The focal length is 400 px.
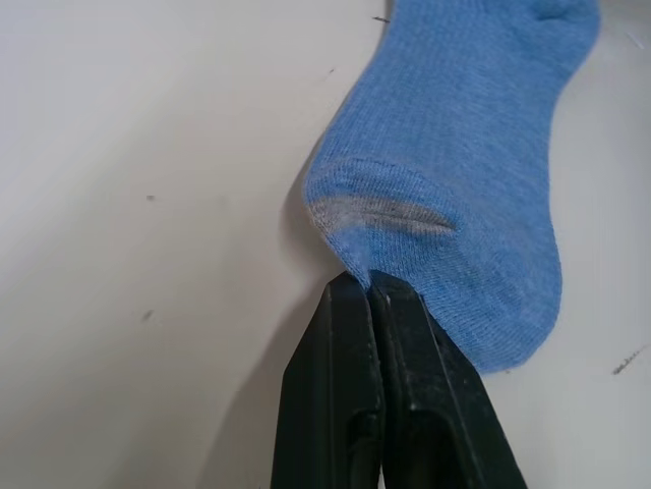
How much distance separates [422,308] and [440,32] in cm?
11.4

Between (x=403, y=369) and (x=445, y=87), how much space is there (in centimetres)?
10.5

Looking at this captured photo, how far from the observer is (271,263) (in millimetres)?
98

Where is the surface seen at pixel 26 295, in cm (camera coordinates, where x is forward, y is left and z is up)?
(8.2, 6.1, -1.1)

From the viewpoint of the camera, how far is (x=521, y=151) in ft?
0.440

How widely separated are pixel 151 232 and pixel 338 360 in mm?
58

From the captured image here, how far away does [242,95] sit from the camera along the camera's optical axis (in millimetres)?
120

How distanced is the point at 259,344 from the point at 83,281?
41 mm

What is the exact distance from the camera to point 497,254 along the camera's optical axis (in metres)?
0.104

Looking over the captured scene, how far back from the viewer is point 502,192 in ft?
0.397

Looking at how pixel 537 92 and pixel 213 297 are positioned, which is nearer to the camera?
pixel 213 297

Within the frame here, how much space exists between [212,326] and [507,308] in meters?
0.072

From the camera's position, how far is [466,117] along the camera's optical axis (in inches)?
5.12

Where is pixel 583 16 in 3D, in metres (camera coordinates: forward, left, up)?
(0.166, -0.109, 0.095)

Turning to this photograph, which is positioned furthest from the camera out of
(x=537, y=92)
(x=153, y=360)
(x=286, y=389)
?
(x=537, y=92)

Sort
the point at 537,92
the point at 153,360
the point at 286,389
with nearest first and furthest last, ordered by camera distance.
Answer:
the point at 286,389, the point at 153,360, the point at 537,92

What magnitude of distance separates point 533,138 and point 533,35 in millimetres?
53

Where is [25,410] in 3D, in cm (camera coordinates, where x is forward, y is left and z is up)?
(7.4, 5.5, -3.1)

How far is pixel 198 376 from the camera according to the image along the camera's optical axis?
8.5 centimetres

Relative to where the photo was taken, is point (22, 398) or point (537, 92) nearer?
point (22, 398)

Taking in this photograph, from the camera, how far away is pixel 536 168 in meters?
0.134

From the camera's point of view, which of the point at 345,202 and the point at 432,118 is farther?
the point at 432,118

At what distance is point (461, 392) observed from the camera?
0.061m
